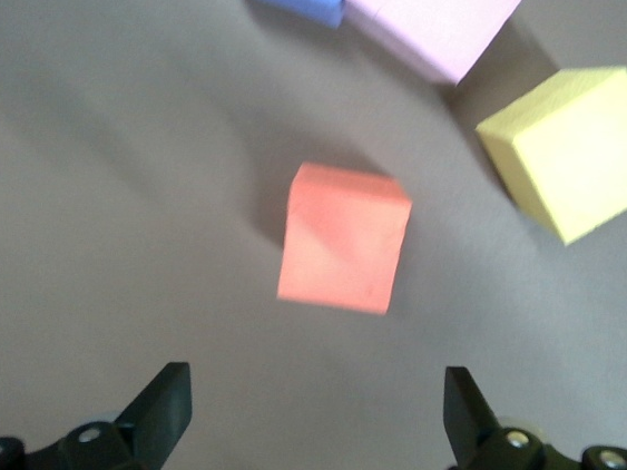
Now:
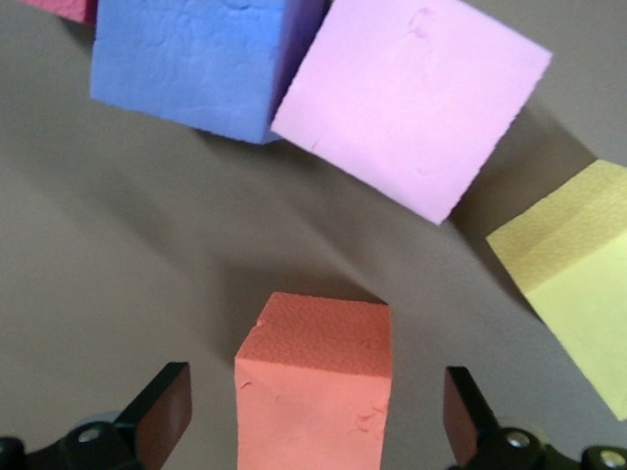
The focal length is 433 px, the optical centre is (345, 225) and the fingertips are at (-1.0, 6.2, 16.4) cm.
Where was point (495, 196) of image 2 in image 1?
[484, 94]
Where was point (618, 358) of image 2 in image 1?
[570, 190]
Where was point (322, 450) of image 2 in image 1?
[349, 267]
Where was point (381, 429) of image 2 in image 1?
[397, 249]
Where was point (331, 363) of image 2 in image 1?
[363, 194]
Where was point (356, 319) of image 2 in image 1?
[374, 179]
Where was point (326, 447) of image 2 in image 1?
[353, 264]
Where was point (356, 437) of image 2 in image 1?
[377, 255]
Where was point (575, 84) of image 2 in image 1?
[549, 8]
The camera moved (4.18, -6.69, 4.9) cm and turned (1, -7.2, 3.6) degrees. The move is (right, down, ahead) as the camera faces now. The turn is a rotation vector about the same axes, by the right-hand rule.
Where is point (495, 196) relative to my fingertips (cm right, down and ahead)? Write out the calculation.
Same point in image 1: (484, 94)
Lens distortion: small
Without the rotation = (484, 94) rotated by (-1, 7.2, -3.6) degrees = (537, 85)
Disparity in y = 85 - 196 = -111 px
Pixels from centre = 85 - 225 = -140 px
Depth = (focal length × move down - pixels from centre × move ahead) / disparity = (433 × (-6.69) - (-140) × 4.9) / (-111) = (-2896.77 - (-686)) / (-111) = -2210.77 / (-111) = 19.9 cm
Right of the camera = (x - centre x) × depth / focal length = (495 - 345) × 19.9 / 433 = 6.9 cm
Down from the camera = (y - centre y) × depth / focal length = (196 - 225) × 19.9 / 433 = -1.3 cm
From the fingertips = (right, down, depth) - fingertips = (6.9, -1.3, 19.9) - (-1.0, 6.2, 16.4) = (7.9, -7.5, 3.5) cm
Between the fingers? no
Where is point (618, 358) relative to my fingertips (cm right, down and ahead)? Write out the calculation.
Same point in image 1: (570, 190)
Lens distortion: small
Without the rotation = (570, 190) rotated by (-1, 7.2, -3.6) degrees = (641, 178)
Disparity in y = 178 - 358 = -180 px
Pixels from centre = 178 - 225 = -47 px
Depth = (focal length × move down - pixels from centre × move ahead) / disparity = (433 × (-6.69) - (-47) × 4.9) / (-180) = (-2896.77 - (-230.3)) / (-180) = -2666.47 / (-180) = 14.8 cm
Right of the camera ≈ 9.5 cm
Down from the camera ≈ 4.6 cm
From the fingertips = (right, down, depth) - fingertips = (9.5, 4.6, 14.8) - (-1.0, 6.2, 16.4) = (10.5, -1.6, -1.6) cm
Between the fingers? no
